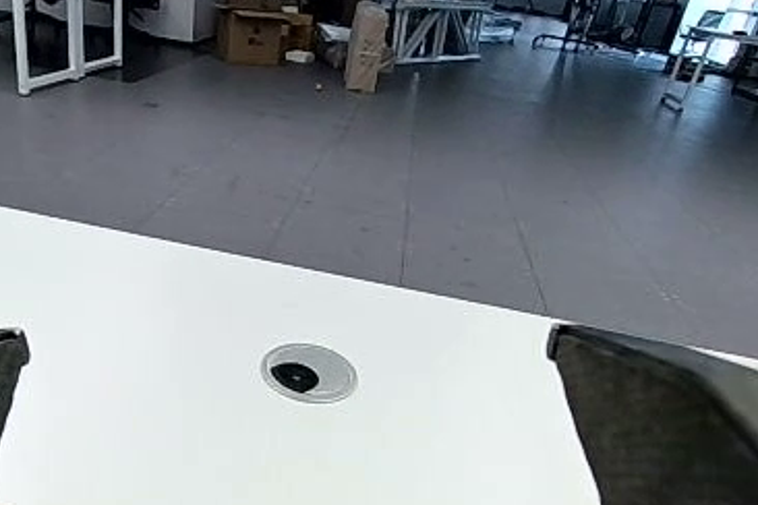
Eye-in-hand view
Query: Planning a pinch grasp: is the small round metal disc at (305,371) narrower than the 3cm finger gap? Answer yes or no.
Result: no
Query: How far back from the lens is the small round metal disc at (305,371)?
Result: 15in
